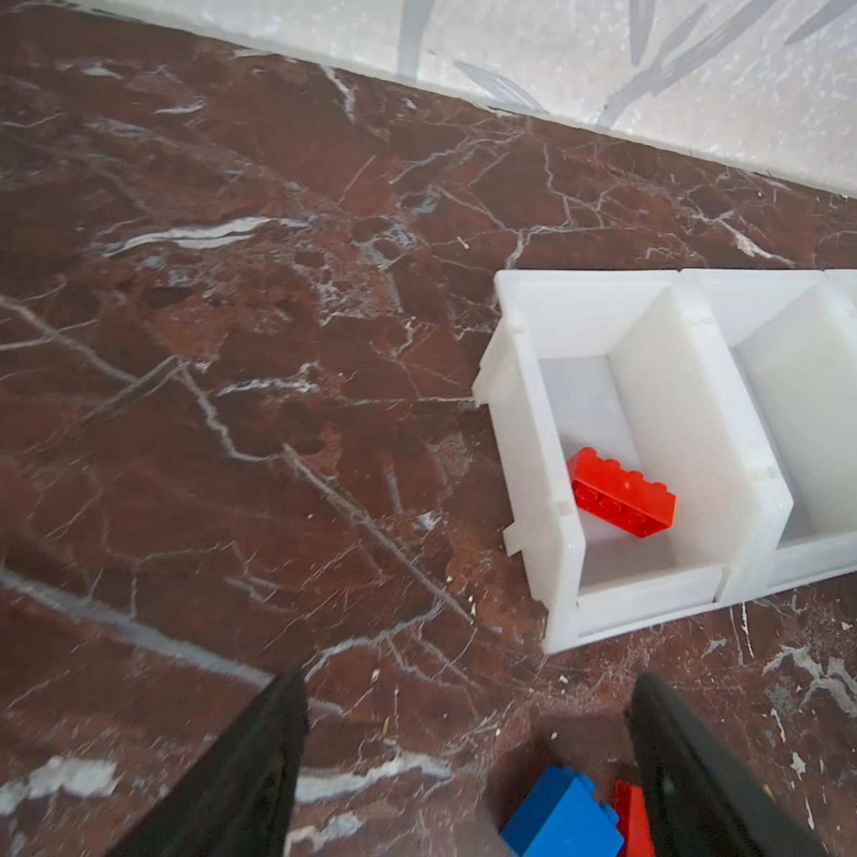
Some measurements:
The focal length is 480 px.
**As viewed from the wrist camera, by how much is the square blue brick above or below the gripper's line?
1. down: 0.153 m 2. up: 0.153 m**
1. down: 0.153 m

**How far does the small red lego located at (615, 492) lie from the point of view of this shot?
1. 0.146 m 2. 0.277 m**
2. 0.277 m

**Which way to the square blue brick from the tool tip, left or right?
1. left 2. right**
2. right

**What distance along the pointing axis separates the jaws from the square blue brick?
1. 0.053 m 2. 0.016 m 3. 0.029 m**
1. 0.053 m

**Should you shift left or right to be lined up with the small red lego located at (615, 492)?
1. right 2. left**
1. right

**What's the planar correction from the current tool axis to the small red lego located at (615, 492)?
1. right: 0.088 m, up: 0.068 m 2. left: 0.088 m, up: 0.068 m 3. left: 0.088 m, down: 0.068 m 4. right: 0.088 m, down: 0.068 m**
4. right: 0.088 m, down: 0.068 m

